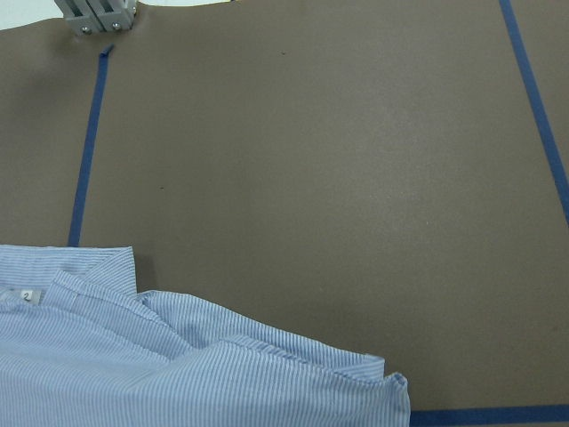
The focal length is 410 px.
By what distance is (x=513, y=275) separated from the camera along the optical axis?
0.975 ft

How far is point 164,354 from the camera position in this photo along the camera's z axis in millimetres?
300

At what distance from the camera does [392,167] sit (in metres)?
0.34

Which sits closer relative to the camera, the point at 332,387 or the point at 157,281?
the point at 332,387

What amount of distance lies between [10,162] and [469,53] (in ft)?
1.44

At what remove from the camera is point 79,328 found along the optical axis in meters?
0.31

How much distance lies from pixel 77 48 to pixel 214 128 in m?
0.19

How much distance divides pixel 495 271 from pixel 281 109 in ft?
0.73

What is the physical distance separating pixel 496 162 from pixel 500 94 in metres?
0.07

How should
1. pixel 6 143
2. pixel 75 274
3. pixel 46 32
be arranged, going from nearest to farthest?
1. pixel 75 274
2. pixel 6 143
3. pixel 46 32

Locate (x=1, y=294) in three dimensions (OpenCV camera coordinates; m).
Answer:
(-0.230, 0.067, 0.331)

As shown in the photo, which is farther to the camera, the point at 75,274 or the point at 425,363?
the point at 75,274

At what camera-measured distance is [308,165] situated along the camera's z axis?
35.0cm

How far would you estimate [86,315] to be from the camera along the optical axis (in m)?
0.32

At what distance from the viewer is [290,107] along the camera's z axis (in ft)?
1.23

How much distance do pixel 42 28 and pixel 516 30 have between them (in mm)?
488

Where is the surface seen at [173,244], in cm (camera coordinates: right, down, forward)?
(-9.1, 2.6, 33.5)

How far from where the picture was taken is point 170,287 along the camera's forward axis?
1.055ft

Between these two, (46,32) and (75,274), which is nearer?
(75,274)

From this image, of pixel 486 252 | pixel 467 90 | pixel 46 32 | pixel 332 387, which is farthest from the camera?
pixel 46 32

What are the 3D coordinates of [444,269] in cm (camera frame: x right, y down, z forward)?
(11.8, 4.3, 30.4)

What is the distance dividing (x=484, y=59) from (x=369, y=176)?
0.16m

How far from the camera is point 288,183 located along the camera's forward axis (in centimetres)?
34.5
